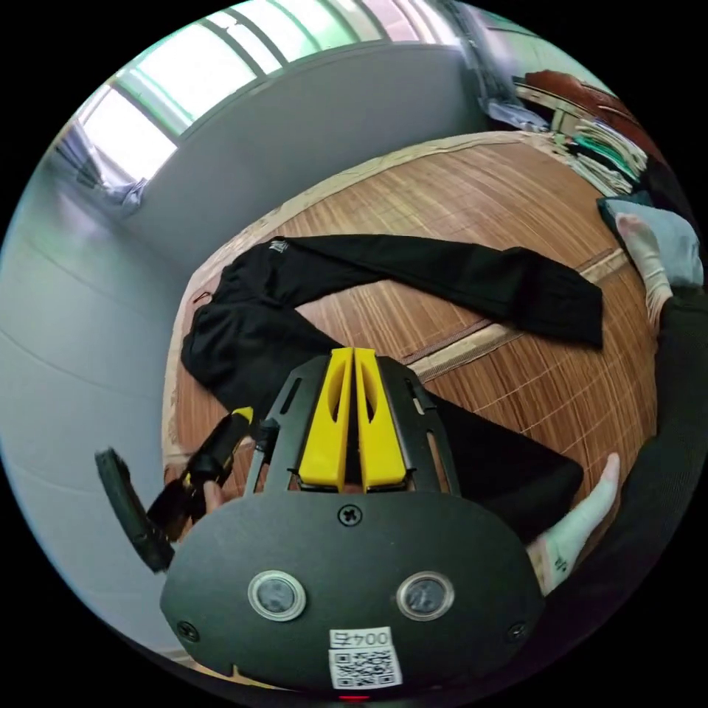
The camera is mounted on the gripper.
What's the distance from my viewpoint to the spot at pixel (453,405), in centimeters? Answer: 29cm
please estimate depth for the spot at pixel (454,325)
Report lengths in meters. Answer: 0.33m
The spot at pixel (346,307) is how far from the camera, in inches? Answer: 17in
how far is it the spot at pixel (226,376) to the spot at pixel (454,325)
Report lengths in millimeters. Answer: 532mm
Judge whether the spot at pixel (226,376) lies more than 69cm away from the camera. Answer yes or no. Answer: no
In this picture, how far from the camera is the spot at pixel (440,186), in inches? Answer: 19in
